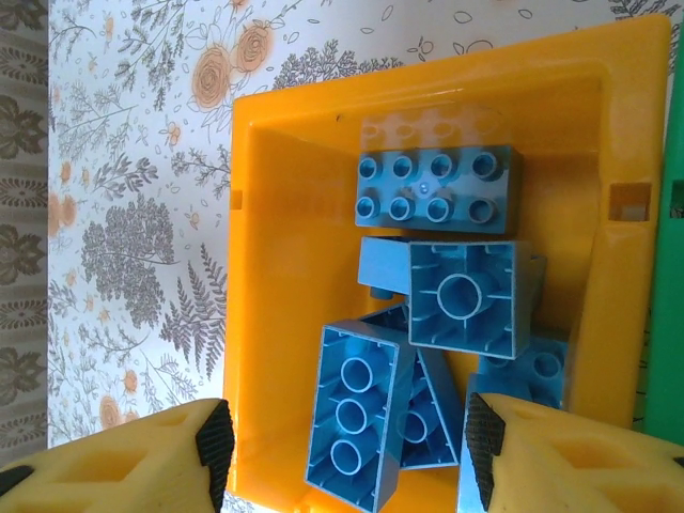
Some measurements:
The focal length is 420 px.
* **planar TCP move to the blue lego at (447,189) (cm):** right 4 / up 3
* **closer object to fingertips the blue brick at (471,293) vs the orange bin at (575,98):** blue brick
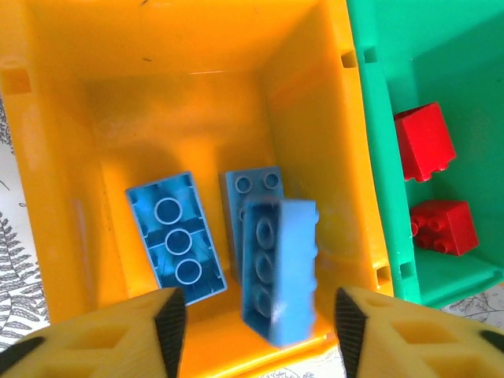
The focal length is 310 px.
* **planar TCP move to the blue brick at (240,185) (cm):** left 1 / up 0
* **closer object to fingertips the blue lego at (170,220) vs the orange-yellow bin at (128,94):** blue lego
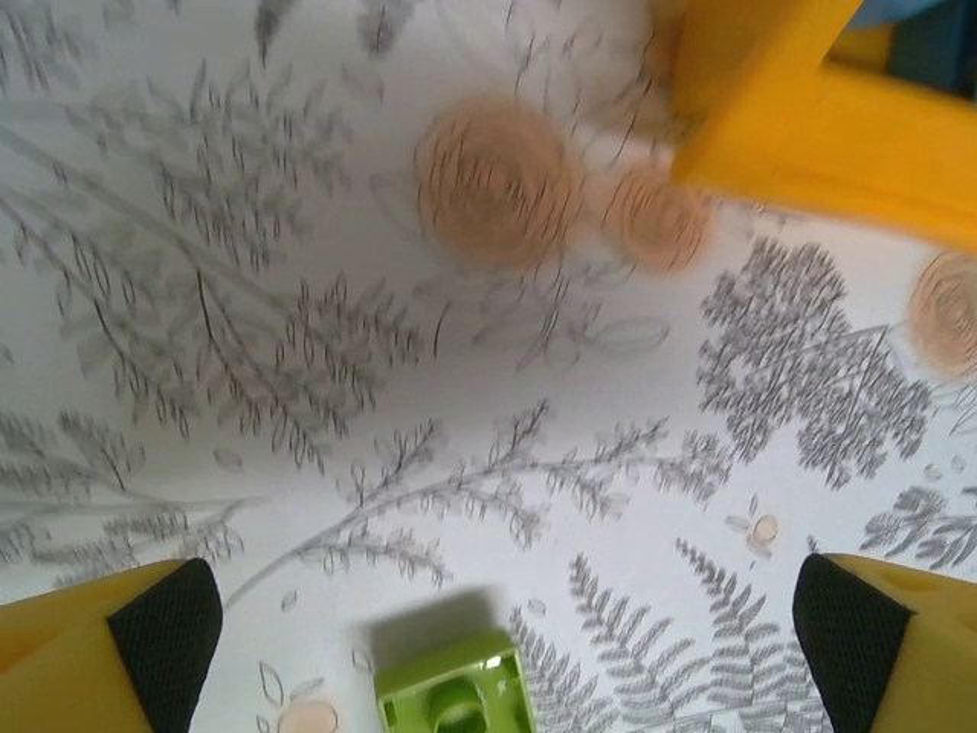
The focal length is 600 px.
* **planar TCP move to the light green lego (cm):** left 1 / down 5
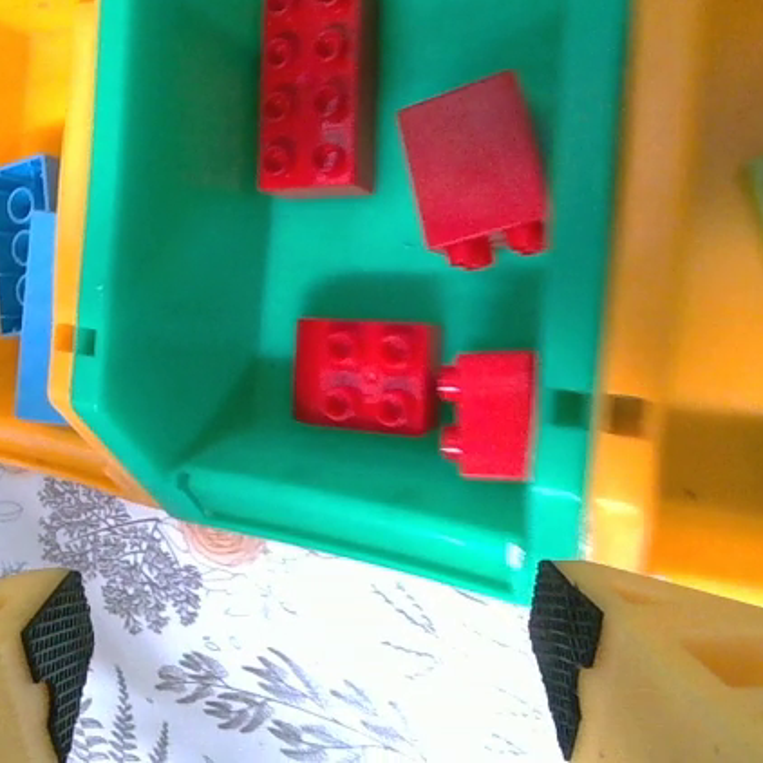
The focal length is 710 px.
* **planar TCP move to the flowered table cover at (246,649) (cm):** left 2 / down 14
